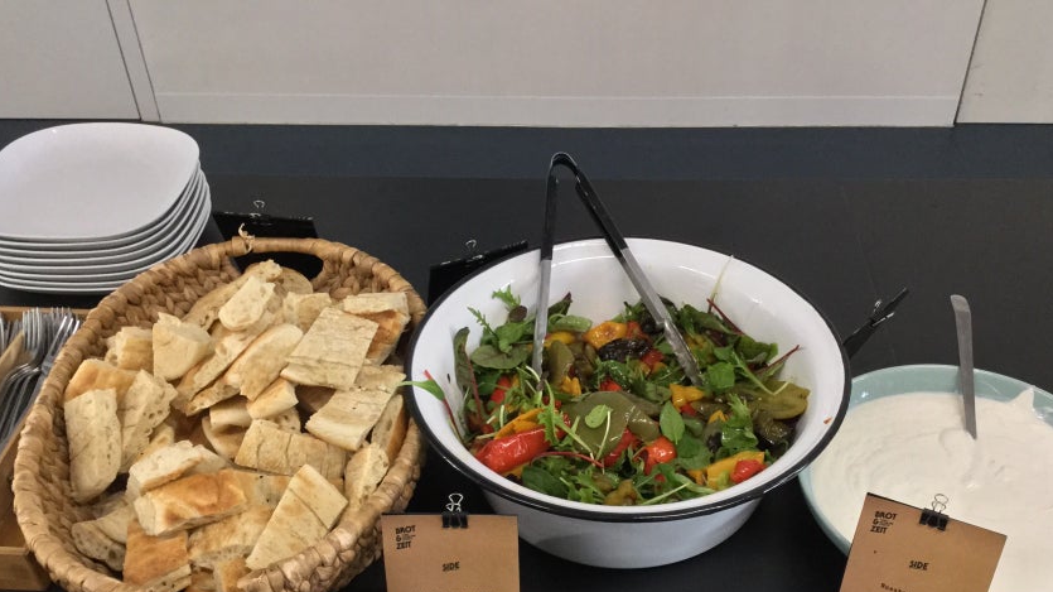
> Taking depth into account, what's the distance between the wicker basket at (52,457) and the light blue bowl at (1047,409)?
0.814 m
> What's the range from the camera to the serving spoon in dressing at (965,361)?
1.155 m
